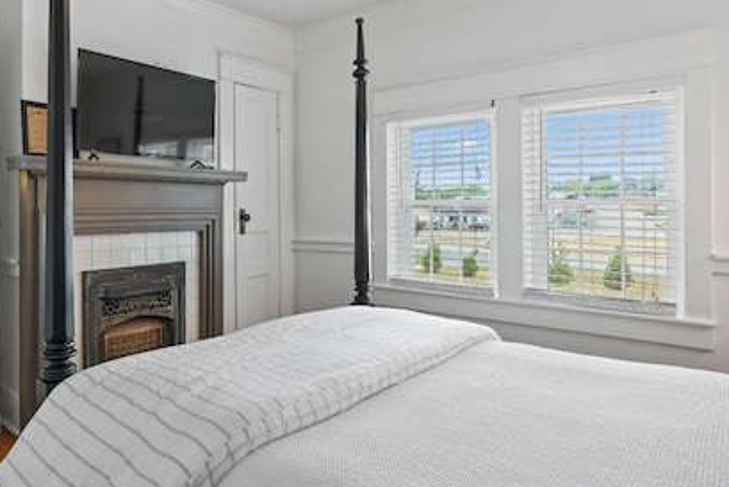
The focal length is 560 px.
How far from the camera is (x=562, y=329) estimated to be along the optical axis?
3337 millimetres

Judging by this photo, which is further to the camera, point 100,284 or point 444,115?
point 444,115

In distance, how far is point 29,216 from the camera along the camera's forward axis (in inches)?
102

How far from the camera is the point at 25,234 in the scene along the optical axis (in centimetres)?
262

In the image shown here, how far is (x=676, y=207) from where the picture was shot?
9.95 ft

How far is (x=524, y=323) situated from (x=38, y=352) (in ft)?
8.81

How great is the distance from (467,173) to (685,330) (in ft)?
4.62

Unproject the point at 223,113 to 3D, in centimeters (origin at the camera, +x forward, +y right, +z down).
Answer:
(384, -102, -94)

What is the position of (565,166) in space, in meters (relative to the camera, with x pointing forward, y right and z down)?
(3.31, 1.12, -0.44)

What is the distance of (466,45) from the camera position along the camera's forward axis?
3.56 meters

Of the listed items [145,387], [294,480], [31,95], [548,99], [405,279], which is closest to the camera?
[294,480]

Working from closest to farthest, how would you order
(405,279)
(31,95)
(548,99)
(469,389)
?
(469,389) < (31,95) < (548,99) < (405,279)

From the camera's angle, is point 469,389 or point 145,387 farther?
point 469,389

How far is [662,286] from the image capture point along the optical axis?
3099 mm

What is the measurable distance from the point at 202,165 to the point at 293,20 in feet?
4.50

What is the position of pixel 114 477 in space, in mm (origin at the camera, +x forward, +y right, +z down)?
(1165, -539, 502)

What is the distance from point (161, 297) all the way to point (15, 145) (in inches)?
48.1

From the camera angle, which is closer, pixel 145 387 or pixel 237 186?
pixel 145 387

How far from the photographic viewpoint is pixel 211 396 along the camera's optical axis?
128cm

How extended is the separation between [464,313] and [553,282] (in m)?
0.57

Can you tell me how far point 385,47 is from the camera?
3.86 meters

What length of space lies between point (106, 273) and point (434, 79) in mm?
2376

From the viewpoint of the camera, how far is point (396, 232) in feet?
12.9
